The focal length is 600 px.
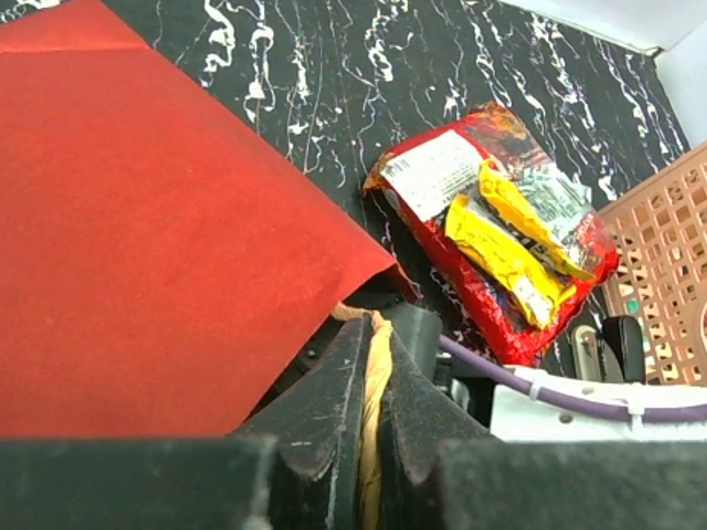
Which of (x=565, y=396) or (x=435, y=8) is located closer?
(x=565, y=396)

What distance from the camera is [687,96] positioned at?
37.09 inches

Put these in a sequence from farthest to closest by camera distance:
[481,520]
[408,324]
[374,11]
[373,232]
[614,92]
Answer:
[614,92] > [374,11] > [373,232] > [408,324] > [481,520]

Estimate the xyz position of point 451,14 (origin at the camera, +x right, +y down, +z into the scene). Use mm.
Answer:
(119, -305, 720)

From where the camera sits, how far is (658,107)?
0.872 metres

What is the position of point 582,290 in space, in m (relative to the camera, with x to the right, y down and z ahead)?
(0.203, 0.023, 0.521)

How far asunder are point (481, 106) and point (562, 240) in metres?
0.186

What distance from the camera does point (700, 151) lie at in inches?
21.28

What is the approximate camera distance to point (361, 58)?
0.606 metres

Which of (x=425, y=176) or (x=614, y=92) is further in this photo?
(x=614, y=92)

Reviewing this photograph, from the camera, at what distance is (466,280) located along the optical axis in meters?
0.480

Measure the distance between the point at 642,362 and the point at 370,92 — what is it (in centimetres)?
35.7

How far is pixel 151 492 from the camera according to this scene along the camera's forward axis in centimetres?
3.2

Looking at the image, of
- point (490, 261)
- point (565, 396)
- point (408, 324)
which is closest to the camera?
point (408, 324)

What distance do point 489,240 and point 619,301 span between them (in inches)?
8.36

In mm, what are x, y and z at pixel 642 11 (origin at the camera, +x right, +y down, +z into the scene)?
(440, -386, 883)

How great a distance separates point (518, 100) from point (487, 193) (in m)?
0.284

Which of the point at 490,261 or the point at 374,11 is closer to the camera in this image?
the point at 490,261

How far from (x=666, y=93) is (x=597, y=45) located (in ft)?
0.469

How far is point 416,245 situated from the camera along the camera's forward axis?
0.524 m

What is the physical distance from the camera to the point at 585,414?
0.911ft

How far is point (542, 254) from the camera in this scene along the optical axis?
1.623 feet

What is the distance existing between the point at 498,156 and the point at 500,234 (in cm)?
10.3
